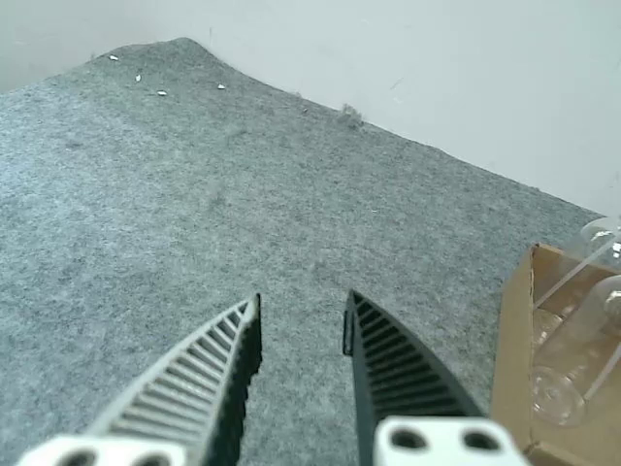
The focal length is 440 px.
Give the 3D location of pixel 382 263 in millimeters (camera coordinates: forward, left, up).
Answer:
(289, -49, -17)

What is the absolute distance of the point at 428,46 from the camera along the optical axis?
454mm

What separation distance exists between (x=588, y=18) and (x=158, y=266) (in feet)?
1.307

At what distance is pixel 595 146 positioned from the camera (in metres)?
0.421

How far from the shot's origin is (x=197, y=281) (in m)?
0.261

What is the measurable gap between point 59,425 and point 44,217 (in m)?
0.136

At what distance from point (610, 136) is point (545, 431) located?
31.1cm

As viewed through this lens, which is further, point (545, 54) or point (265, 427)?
point (545, 54)

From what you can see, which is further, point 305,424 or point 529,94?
point 529,94

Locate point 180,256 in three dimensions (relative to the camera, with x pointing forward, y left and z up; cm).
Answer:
(27.2, 8.0, -1.2)

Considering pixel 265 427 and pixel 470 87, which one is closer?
pixel 265 427

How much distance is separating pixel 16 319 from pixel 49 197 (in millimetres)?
91

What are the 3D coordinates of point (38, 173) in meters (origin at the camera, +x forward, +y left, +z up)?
(0.302, 0.187, 0.044)

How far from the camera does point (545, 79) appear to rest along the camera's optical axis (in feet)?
1.360

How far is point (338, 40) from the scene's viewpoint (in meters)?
0.475

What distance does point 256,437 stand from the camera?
0.208 metres

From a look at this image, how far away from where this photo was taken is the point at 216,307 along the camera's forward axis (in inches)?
9.98

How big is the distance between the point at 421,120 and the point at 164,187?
0.305 metres

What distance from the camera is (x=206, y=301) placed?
25.3 cm

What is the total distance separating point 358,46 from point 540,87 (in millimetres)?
189

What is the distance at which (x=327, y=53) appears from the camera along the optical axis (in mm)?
480
